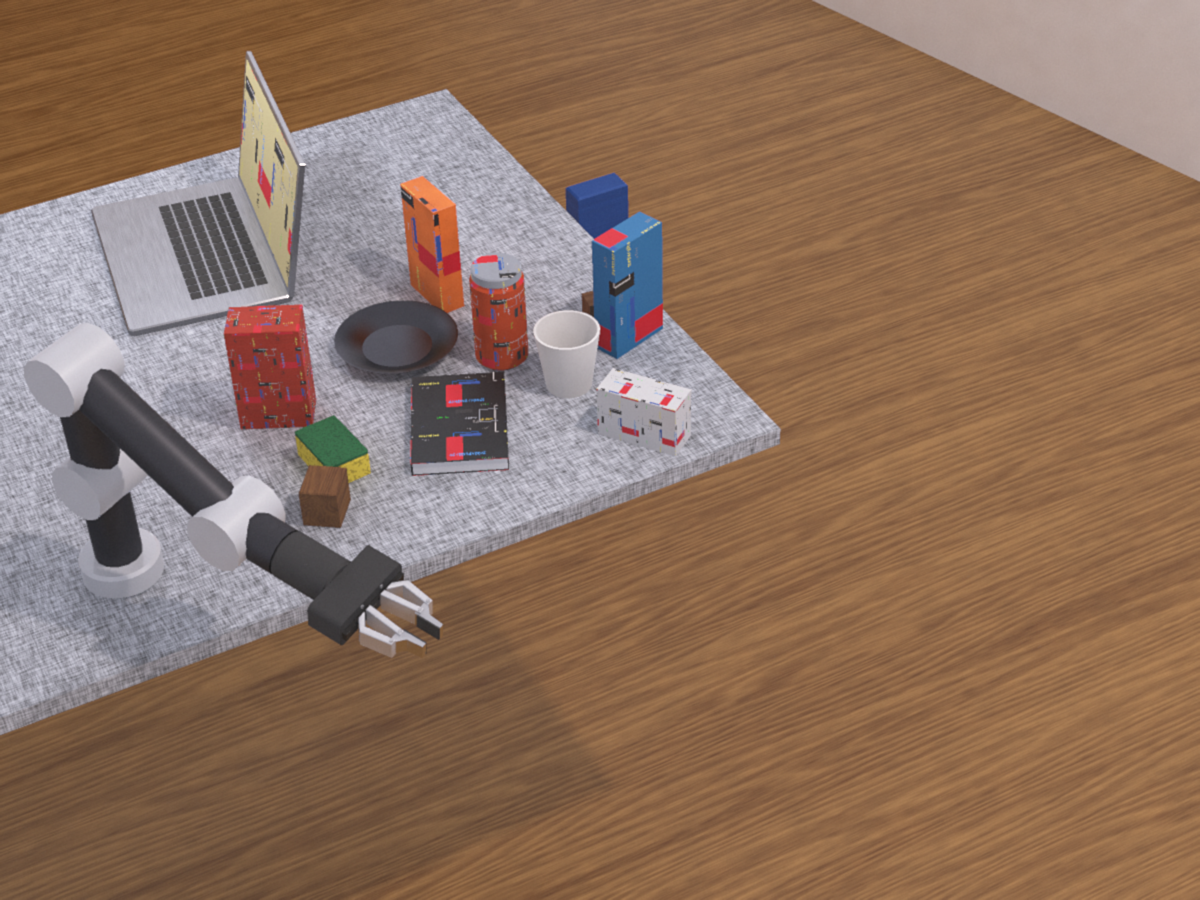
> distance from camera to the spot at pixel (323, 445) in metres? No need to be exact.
About 2.6 meters from the camera.
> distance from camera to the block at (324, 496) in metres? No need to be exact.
About 2.5 meters from the camera.
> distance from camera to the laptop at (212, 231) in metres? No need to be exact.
About 3.0 meters from the camera.
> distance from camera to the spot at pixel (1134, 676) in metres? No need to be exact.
About 3.5 meters from the camera.
